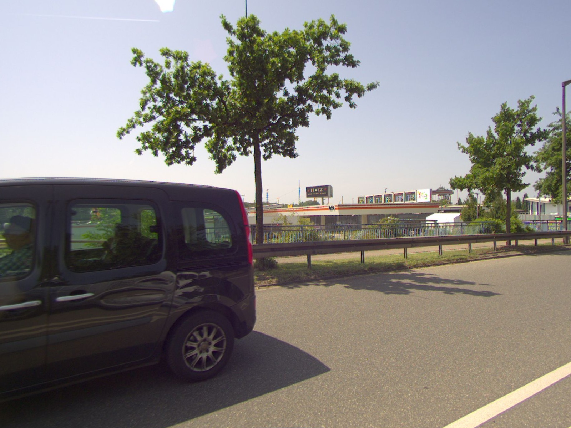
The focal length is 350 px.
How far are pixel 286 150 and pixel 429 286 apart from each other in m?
4.95

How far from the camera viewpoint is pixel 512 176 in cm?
1603

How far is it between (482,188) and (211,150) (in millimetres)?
12150

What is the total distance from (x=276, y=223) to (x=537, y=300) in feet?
17.9

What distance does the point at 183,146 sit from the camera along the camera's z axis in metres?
9.09

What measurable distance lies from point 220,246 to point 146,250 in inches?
33.4

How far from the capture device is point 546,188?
959 inches

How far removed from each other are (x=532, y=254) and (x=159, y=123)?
1385 centimetres

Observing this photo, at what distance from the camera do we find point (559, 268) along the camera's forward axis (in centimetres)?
1003

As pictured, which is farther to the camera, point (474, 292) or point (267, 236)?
point (474, 292)

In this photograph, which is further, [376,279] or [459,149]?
[459,149]

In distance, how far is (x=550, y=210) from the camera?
186ft

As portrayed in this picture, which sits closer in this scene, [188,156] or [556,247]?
[188,156]

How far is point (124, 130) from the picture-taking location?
29.3ft

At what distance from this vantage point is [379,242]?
10.3 metres

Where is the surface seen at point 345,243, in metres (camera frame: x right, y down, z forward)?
(1.64, 0.77, 9.56)

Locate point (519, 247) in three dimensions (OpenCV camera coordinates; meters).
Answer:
(9.96, 1.37, 14.73)

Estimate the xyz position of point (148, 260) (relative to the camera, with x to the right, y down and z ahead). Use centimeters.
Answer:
(-123, 40, 319)

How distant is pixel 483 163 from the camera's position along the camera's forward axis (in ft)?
52.3

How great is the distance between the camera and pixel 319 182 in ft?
126

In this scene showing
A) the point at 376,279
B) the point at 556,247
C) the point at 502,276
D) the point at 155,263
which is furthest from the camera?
the point at 556,247

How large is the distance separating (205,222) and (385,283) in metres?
5.31

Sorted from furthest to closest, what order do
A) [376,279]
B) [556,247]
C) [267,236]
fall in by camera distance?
[556,247]
[376,279]
[267,236]
